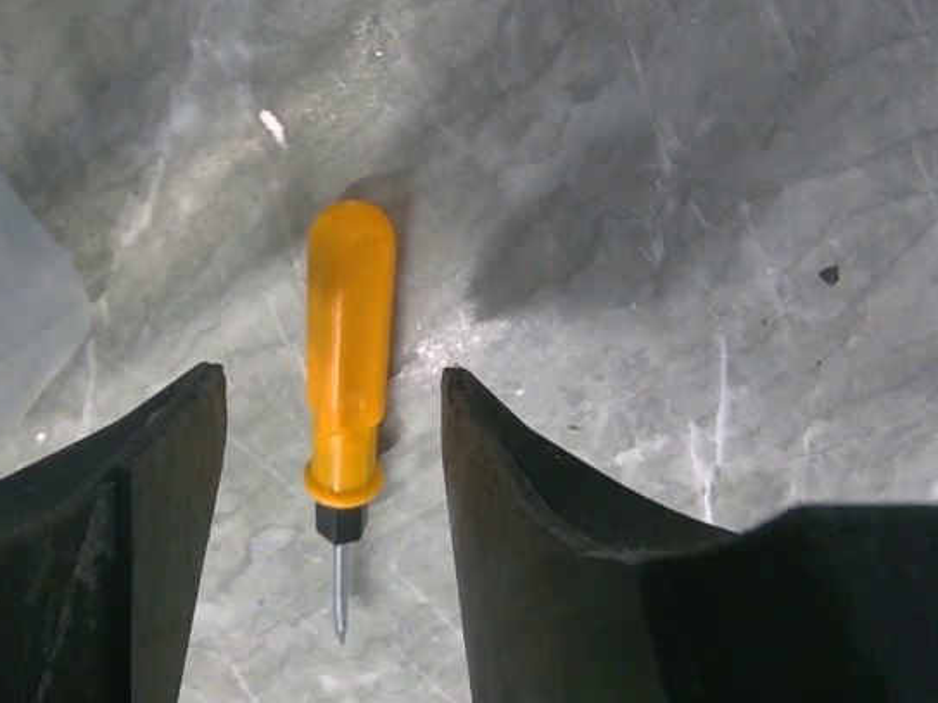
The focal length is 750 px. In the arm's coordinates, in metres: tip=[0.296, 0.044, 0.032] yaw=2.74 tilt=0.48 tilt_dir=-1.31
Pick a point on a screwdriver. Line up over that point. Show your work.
Screwdriver: pixel (353, 237)
Spot straight below the gripper: (343, 356)
Offset right in the picture ≈ 0.001 m
Offset up in the picture ≈ 0.026 m
Picture right, in the arm's axes = (cos(yaw), sin(yaw)) = (cos(2.74), sin(2.74)) = (-0.920, 0.391)
Picture up, in the arm's axes = (-sin(yaw), cos(yaw)) = (-0.391, -0.920)
Move = offset right × picture right + offset up × picture up = 0.001 × (-0.920, 0.391) + 0.026 × (-0.391, -0.920) = (-0.011, -0.024) m
Goal = tip + move = (0.296, 0.044) + (-0.011, -0.024) = (0.285, 0.020) m
Length of the move = √((-0.011)² + (-0.024)²) = 0.026 m
Lined up already (within 0.02 m)? 0.026 ≥ 0.02, so no
